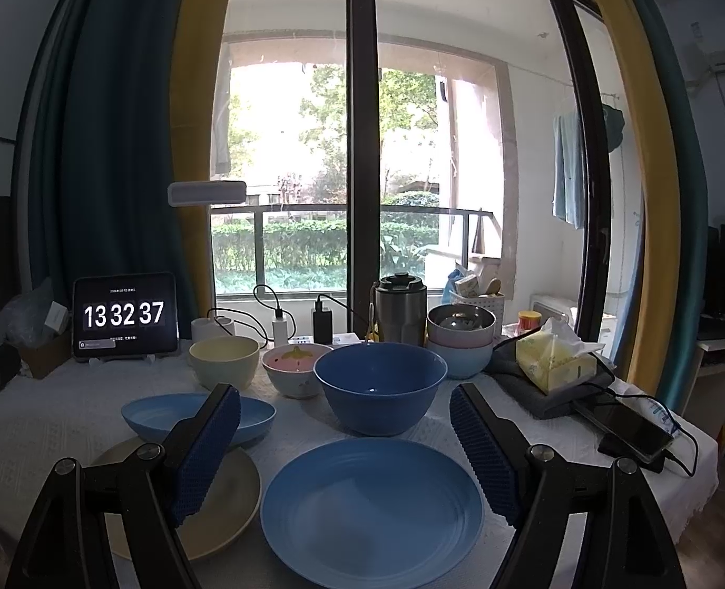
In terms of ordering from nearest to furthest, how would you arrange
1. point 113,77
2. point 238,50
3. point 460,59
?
point 113,77 → point 238,50 → point 460,59

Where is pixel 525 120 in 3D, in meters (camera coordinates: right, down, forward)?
(1.296, -1.358, 2.044)

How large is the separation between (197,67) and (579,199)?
183.1 centimetres

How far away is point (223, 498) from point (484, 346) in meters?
0.42

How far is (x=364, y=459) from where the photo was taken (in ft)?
1.04

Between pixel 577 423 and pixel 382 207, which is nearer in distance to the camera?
pixel 577 423

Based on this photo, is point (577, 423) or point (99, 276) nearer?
point (577, 423)

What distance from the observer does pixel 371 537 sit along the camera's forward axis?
0.719 feet

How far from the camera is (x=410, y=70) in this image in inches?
76.70

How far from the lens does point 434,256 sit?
237.5 cm

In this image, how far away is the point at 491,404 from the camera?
43.5 centimetres

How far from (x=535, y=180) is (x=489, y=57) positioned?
1.06 metres

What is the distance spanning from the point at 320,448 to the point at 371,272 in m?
0.52

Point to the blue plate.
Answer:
(372, 514)

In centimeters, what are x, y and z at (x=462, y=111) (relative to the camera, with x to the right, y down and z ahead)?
(76.9, -137.6, 208.6)

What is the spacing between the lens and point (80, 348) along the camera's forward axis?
463 millimetres

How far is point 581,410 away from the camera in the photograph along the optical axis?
35.3 centimetres

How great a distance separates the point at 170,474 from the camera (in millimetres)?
64
